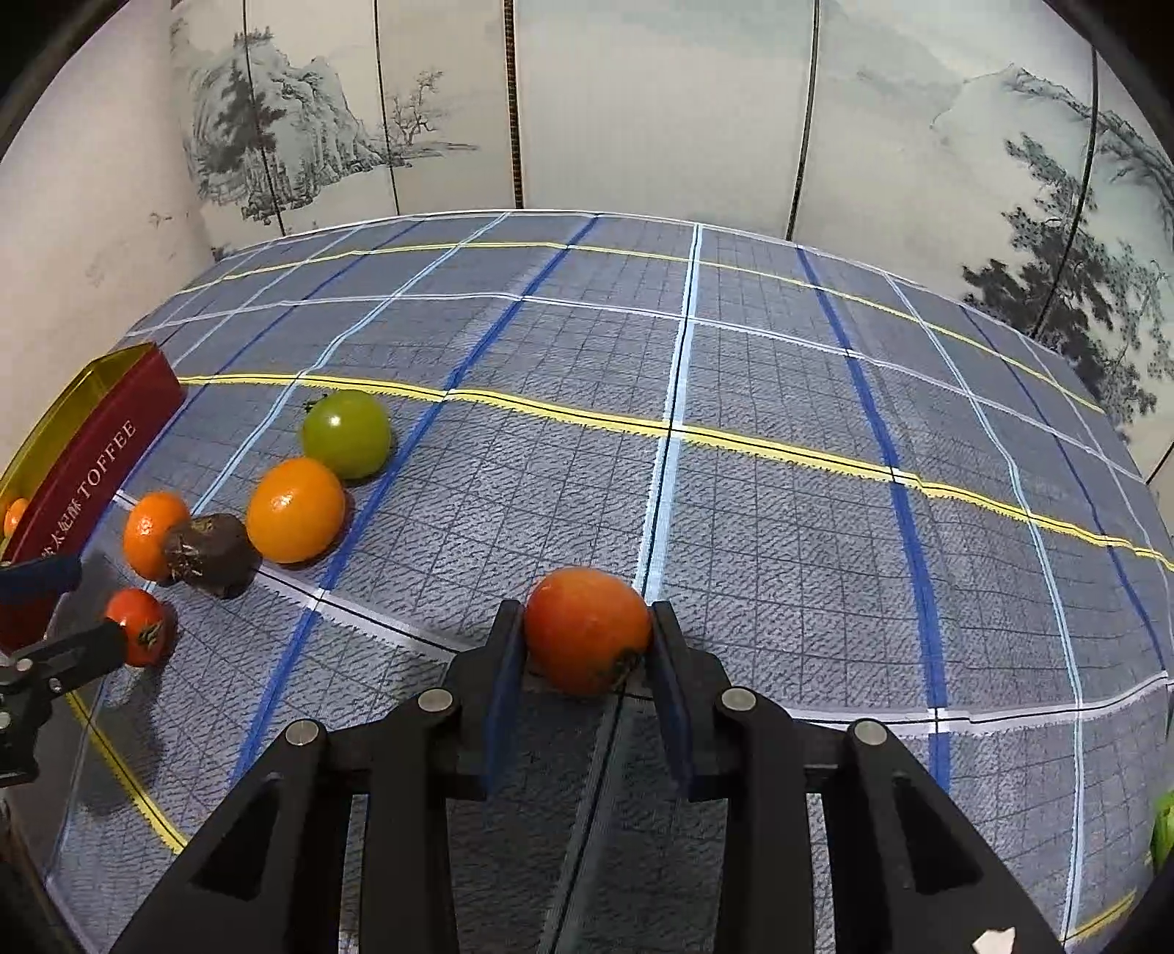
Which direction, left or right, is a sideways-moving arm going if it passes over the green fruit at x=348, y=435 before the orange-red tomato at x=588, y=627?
Right
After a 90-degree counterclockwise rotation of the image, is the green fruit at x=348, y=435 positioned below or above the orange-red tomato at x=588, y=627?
Below
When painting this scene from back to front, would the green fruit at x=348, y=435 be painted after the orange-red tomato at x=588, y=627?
No
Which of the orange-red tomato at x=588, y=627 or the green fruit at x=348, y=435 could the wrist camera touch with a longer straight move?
The green fruit
